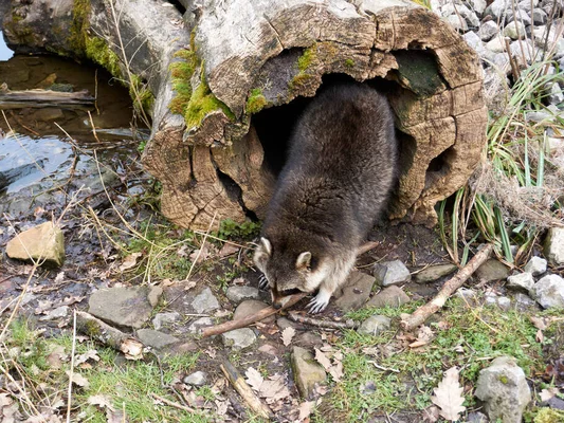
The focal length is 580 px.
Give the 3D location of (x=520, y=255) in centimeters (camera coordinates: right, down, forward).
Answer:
(192, 36, 472)

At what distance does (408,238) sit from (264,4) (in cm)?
240

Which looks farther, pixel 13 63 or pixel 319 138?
pixel 13 63

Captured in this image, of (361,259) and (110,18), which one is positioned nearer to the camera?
(361,259)

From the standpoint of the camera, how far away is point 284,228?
4.39 m

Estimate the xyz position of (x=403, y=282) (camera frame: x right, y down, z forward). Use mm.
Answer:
(976, 573, 4680)

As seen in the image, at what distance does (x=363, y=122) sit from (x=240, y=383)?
2172 mm

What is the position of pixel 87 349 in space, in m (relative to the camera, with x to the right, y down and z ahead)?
(-1.33, 0.94, 3.96)

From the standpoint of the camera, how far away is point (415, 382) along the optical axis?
12.4 feet

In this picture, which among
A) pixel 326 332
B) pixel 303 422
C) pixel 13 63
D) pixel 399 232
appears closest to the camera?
pixel 303 422

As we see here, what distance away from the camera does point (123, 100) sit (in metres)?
7.21

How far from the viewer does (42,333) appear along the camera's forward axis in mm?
4092

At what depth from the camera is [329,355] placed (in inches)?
157

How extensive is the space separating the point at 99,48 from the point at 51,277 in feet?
10.5

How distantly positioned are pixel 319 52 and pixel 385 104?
968 millimetres

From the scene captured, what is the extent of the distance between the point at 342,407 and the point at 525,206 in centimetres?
236

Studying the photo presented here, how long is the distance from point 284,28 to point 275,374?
227 cm

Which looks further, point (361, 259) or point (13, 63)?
point (13, 63)

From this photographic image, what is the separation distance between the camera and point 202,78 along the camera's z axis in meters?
4.02

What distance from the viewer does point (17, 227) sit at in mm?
5394

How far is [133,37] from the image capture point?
224 inches

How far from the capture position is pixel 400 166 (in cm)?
490

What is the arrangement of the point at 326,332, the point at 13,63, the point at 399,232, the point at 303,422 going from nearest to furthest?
the point at 303,422
the point at 326,332
the point at 399,232
the point at 13,63
